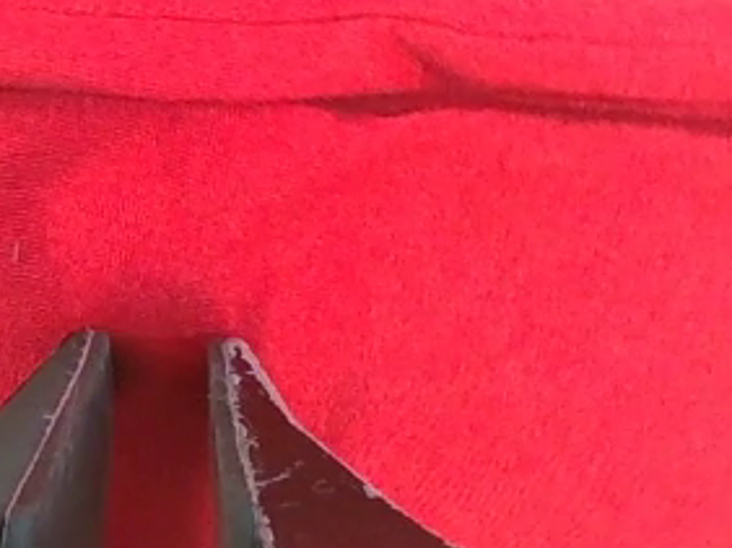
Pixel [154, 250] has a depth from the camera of 14.0 cm.
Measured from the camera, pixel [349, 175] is 14.5 cm away.
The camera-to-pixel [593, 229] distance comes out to 15.5 cm.
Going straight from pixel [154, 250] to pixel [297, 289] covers 2.1 cm.
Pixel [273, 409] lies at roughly 11.5 cm from the camera.
